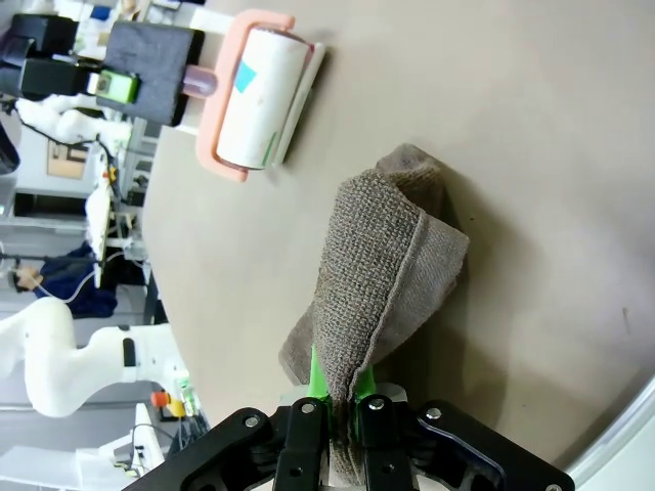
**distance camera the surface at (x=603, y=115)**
Roughly 114 mm

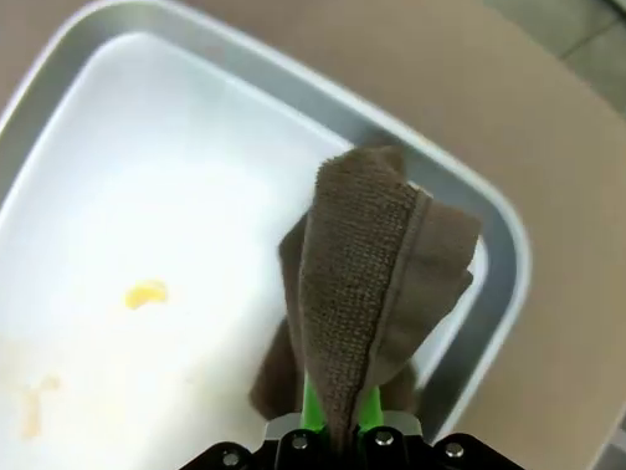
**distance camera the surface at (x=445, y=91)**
Roughly 237 mm

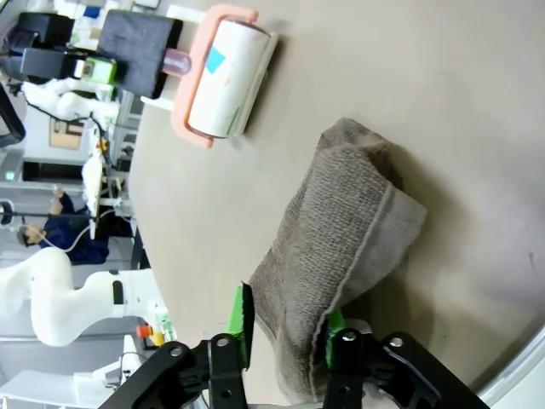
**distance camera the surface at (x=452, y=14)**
Roughly 128 mm

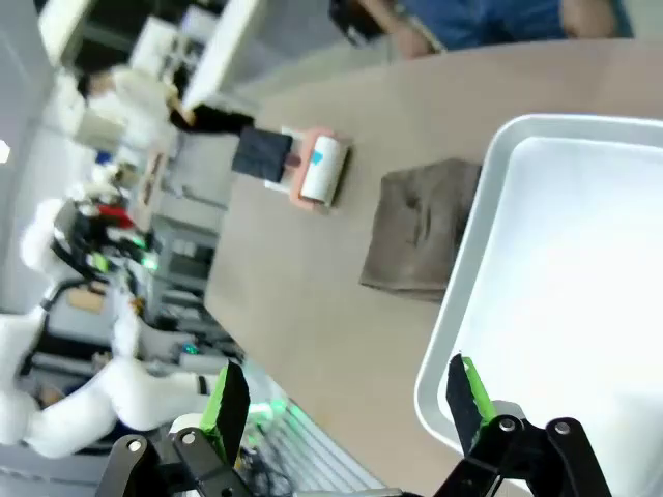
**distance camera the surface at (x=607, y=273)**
Roughly 251 mm

